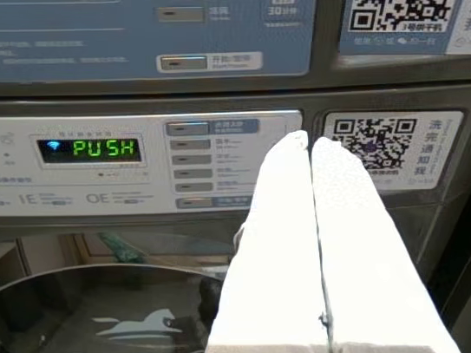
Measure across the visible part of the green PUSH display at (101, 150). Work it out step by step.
Actual span ≈ 7.1 cm
Edges: (39, 151), (141, 150)
Apparent span = √((141 − 39)² + (151 − 150)²) = 102 px
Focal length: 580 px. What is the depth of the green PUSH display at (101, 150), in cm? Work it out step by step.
Distance from the camera = focal length × actual span / apparent span = 580 × 7.1 / 102 = 40.4 cm
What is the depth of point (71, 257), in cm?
53.4
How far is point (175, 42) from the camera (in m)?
0.34
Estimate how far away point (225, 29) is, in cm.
33.6
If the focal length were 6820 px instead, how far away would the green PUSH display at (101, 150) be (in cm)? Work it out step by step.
Distance from the camera = focal length × actual span / apparent span = 6820 × 7.1 / 102 = 474.7 cm
